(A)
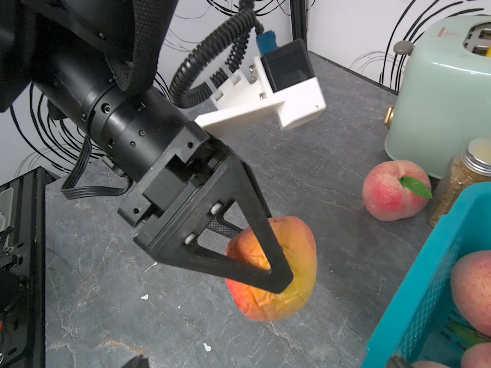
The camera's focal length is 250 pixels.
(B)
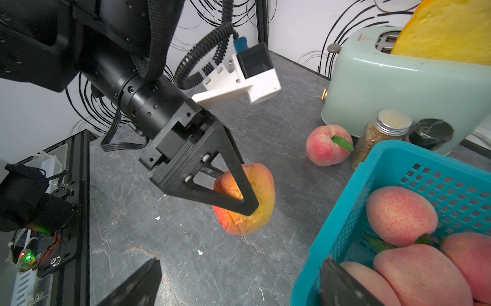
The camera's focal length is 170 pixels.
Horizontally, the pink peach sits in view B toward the right.
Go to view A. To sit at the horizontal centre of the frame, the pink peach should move left.
